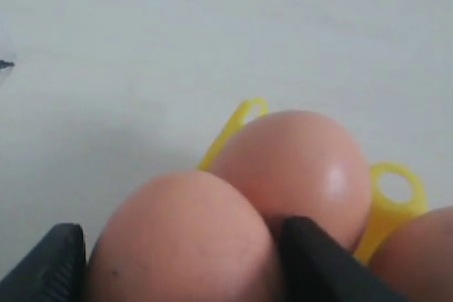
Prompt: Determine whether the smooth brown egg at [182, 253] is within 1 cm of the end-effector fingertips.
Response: No.

